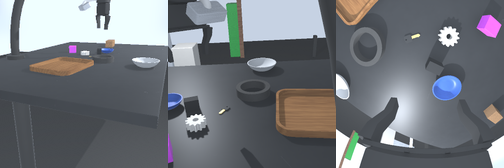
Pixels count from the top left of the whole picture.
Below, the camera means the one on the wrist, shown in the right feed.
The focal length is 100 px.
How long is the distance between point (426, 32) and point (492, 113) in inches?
14.50

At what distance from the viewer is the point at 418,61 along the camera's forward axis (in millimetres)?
245

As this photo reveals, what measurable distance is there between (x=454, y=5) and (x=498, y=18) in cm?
13.4

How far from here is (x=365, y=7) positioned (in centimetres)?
15.6

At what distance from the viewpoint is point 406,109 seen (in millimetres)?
340

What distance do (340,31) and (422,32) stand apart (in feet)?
0.830

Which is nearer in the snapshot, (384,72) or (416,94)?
(384,72)

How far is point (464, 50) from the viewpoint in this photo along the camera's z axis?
0.222 m

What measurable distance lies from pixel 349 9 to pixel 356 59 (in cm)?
14.8

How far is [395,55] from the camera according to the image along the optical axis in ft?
0.782

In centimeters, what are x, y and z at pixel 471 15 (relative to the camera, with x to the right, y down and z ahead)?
(12.2, -16.6, 17.1)

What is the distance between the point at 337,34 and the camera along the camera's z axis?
0.201 m

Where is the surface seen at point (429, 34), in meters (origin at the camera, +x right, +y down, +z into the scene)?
(0.020, -0.116, 0.207)

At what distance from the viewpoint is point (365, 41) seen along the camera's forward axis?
21.8cm

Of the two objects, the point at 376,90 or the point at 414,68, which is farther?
the point at 376,90

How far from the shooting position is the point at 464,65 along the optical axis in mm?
244

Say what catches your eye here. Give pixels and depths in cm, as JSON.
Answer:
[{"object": "gear", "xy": [452, 37], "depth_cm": 19.2}, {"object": "key", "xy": [410, 38], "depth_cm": 21.1}, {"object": "bowl", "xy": [446, 87], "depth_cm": 27.9}, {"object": "box", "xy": [493, 114], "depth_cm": 29.2}, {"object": "block", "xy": [434, 66], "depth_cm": 21.7}]
